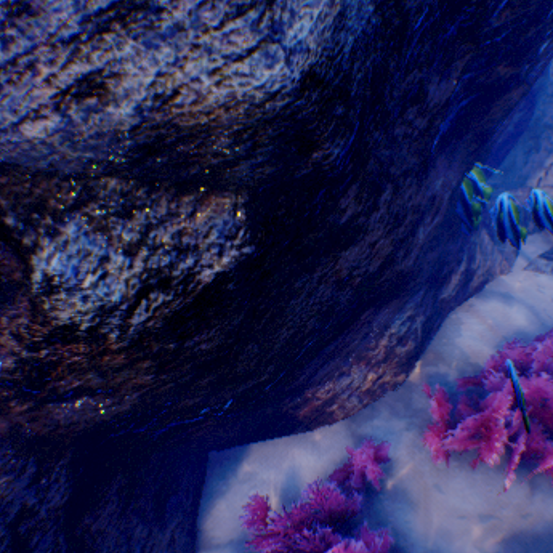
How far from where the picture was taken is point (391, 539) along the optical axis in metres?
2.96

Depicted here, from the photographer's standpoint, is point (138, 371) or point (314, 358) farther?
point (314, 358)

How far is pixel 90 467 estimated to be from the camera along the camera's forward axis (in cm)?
302

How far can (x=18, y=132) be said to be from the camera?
6.17ft

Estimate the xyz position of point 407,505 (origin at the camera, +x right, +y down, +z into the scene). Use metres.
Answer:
(0.91, 1.59, 3.35)

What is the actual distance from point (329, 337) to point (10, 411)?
1920 mm

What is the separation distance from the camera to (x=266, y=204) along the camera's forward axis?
2.32 meters

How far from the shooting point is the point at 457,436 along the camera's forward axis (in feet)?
11.5

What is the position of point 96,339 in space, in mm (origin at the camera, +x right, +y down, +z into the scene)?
(-684, 250, 2003)

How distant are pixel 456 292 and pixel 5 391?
12.3 feet

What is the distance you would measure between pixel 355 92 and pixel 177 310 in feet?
3.76

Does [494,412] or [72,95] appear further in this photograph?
[494,412]

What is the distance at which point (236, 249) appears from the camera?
84.0 inches

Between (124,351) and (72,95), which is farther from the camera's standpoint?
(124,351)

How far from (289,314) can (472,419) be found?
5.57 feet

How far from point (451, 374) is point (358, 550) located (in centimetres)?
193

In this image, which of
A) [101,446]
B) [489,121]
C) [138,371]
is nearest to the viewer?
[138,371]

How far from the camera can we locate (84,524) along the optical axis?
2.92 m

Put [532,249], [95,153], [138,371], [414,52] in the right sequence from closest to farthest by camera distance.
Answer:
1. [95,153]
2. [138,371]
3. [414,52]
4. [532,249]

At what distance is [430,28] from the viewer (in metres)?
2.54

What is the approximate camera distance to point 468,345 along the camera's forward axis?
4.41m

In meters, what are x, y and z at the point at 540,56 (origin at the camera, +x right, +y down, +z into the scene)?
(1.73, -1.41, 3.40)

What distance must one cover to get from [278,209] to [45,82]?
98 cm
